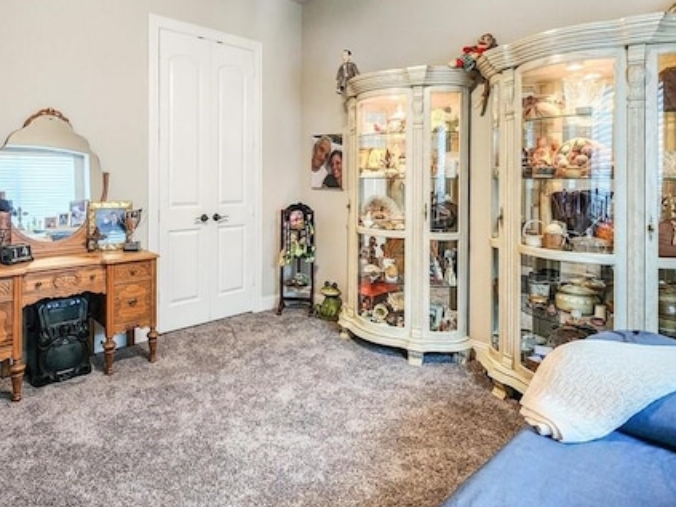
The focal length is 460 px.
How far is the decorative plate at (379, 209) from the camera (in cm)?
343.2
